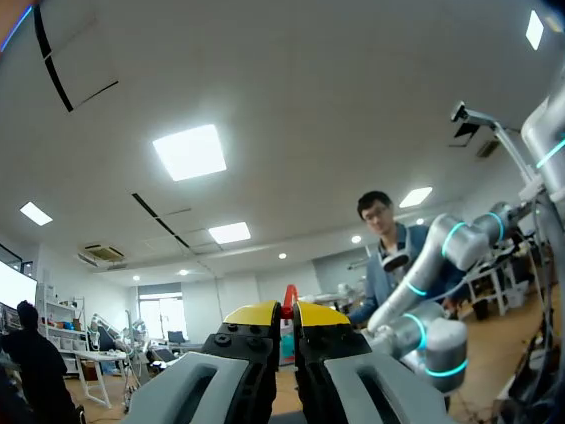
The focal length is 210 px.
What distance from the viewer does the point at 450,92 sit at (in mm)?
1555

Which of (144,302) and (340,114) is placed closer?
(340,114)

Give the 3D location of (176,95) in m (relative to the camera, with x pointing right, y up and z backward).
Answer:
(-0.791, 0.856, -1.250)

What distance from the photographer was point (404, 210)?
439.9 centimetres

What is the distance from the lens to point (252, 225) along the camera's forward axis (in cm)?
337.3

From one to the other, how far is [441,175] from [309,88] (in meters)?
3.563

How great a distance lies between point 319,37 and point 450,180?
447.9 cm

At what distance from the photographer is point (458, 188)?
4.221 metres

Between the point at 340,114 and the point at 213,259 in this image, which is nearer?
the point at 340,114

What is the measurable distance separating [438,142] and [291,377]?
4.657 m

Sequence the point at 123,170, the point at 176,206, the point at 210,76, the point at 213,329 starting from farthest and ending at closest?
the point at 213,329 > the point at 176,206 > the point at 123,170 > the point at 210,76

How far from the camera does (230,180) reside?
2305 mm

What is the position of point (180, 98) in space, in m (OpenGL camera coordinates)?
(-0.770, 0.845, -1.287)

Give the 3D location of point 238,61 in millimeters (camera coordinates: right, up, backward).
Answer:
(-310, 1026, -1158)

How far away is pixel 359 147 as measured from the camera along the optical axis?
2.267 m

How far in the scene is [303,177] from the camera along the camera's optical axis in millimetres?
2589

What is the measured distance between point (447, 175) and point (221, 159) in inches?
171.23

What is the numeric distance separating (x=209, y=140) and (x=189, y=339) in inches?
204.42

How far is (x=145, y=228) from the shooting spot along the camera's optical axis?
266.3 cm

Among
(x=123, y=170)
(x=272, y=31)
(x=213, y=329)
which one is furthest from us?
(x=213, y=329)

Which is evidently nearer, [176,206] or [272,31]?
[272,31]

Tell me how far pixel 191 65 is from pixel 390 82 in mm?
1663

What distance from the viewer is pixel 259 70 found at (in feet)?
4.158
